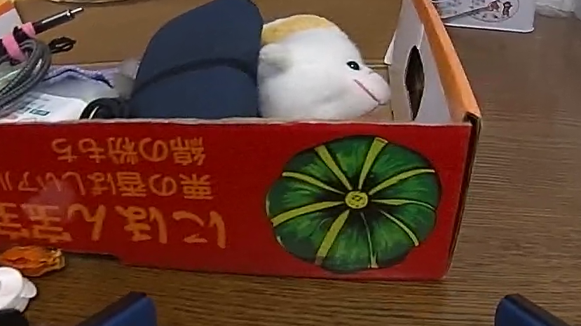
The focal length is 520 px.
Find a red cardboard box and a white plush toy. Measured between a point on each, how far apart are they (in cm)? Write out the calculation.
Red cardboard box: at (239, 195), depth ~ 17.7 cm
White plush toy: at (312, 75), depth ~ 22.7 cm
Gap across the image ~ 5.6 cm
Depth gap = 22.7 - 17.7 = 5.0 cm
Straight-line distance = sqrt(gap across the image**2 + depth gap**2) = sqrt(5.6**2 + 5.0**2) = 7.5 cm
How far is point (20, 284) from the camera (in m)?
0.179
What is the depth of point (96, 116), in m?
0.216
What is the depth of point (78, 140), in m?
0.167
